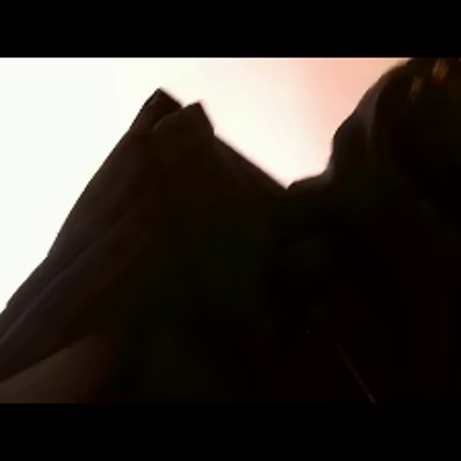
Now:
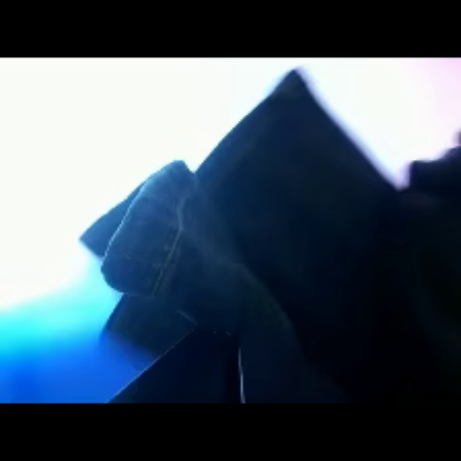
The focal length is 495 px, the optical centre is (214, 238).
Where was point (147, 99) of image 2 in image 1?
out of view
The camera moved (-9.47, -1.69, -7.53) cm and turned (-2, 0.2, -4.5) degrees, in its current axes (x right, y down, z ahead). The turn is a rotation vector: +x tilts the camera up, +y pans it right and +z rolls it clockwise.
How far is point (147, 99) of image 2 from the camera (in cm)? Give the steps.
Match in image 1: out of view, so can't triangulate
Estimated depth ≈ 31.1 cm
